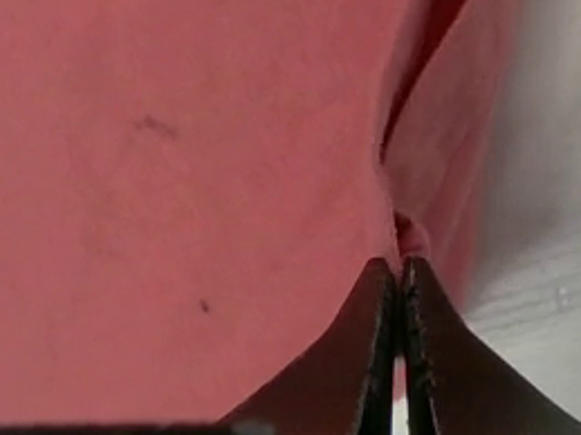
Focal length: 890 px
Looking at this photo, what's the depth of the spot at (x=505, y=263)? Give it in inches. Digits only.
8.5
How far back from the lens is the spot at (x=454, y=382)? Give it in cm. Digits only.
9.3
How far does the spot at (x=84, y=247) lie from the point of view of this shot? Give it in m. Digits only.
0.271
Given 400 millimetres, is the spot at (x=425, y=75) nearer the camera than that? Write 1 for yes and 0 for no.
1
